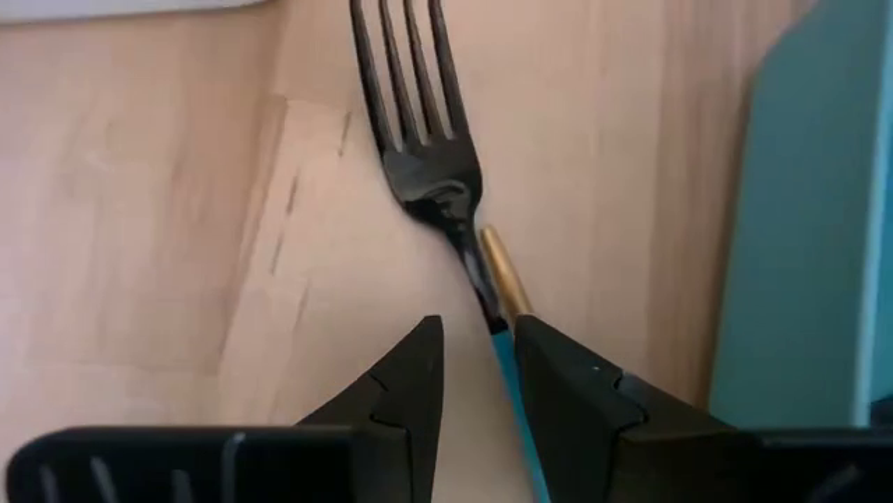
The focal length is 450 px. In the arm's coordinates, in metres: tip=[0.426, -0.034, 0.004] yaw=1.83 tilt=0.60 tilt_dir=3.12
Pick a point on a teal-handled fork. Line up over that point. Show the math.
Teal-handled fork: pixel (417, 154)
Spot straight below the gripper: (478, 332)
Gap right in the picture ≈ -0.017 m
Gap up in the picture ≈ 0.046 m
Picture right, in the arm's axes = (cos(yaw), sin(yaw)) = (cos(1.83), sin(1.83)) = (-0.256, 0.967)
Picture up, in the arm's axes = (-sin(yaw), cos(yaw)) = (-0.967, -0.256)
Move = gap right · picture right + gap up · picture up = -0.017 · (-0.256, 0.967) + 0.046 · (-0.967, -0.256) = (-0.040, -0.028) m
Target = tip + move = (0.426, -0.034) + (-0.040, -0.028) = (0.386, -0.062) m
Distance to move = √((-0.040)² + (-0.028)²) = 0.049 m
Already lined up (within 0.02 m)? 0.049 ≥ 0.02, so no
